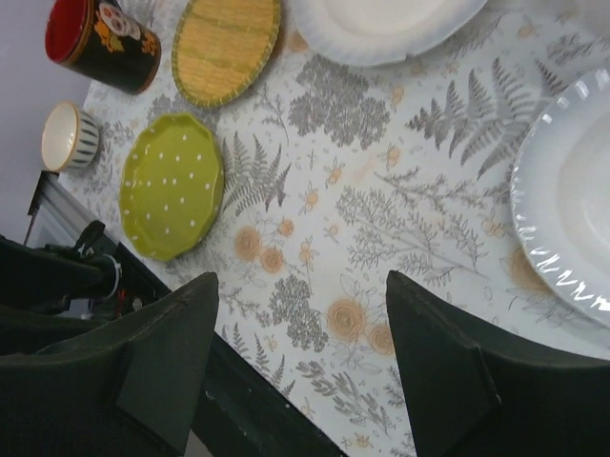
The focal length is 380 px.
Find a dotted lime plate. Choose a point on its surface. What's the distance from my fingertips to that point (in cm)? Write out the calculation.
Where the fingertips would meet: at (301, 280), depth ≈ 14.9 cm
Dotted lime plate: at (170, 199), depth ≈ 49.8 cm
Forward = object depth - fingertip depth = 49.8 - 14.9 = 34.9 cm
Right of the fingertips ≈ -17.9 cm
Down from the fingertips ≈ -6.4 cm
Distance = √(forward² + right² + down²) = √(34.9² + (-17.9)² + (-6.4)²) = 39.7 cm
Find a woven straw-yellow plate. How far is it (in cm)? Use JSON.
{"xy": [225, 37], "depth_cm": 47.2}
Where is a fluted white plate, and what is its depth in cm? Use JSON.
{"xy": [559, 186], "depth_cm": 25.6}
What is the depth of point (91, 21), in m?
0.467
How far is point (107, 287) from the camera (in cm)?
52.9
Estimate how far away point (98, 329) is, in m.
0.087
